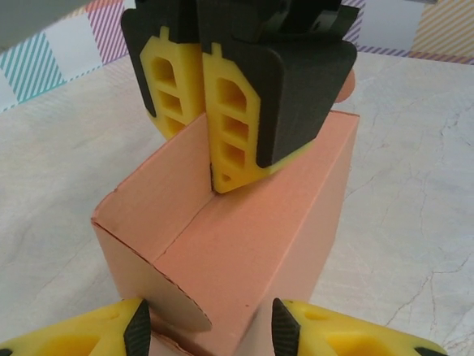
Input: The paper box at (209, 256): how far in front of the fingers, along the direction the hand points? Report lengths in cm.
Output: ~2.0 centimetres
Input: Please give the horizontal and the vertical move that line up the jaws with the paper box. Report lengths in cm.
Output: 0.1 centimetres left, then 0.6 centimetres up
